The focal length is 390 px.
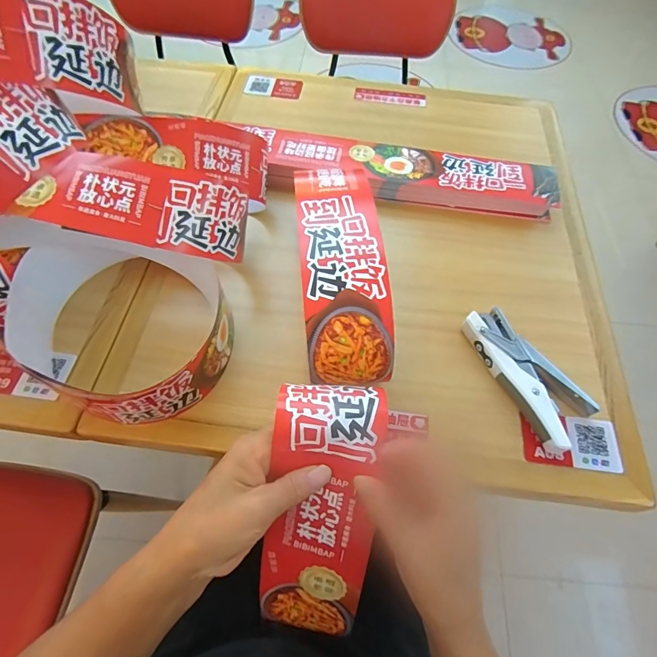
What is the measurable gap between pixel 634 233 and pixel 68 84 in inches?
85.94

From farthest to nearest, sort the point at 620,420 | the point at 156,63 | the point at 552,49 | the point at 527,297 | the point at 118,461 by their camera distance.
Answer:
the point at 552,49 → the point at 118,461 → the point at 156,63 → the point at 527,297 → the point at 620,420

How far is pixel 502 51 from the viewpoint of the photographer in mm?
2155

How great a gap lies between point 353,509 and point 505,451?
21.1cm

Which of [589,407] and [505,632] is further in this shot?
[505,632]

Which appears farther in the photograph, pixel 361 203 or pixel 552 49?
pixel 552 49

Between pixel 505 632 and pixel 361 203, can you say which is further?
pixel 505 632

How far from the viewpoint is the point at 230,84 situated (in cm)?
70.1

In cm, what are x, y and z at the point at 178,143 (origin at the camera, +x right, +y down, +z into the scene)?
(-17.5, -21.5, 45.1)

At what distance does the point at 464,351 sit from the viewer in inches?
18.07

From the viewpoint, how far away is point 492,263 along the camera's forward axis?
52.3 centimetres

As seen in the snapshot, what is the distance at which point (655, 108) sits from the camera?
1.905 meters

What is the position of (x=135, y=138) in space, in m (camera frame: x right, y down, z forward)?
(-0.225, -0.221, 0.452)

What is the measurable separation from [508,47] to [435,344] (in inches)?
99.43

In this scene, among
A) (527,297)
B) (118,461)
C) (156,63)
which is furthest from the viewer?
(118,461)

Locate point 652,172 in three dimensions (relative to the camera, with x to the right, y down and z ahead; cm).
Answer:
(143.9, -69.2, 169.7)

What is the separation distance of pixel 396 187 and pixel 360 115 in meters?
0.227

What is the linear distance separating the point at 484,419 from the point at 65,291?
1.676 ft

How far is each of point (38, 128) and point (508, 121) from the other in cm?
68.3

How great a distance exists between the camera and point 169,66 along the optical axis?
2.353 ft

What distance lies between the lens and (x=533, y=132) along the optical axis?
65.6 centimetres

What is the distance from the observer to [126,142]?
17.84 inches

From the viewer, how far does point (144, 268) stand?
50.2cm
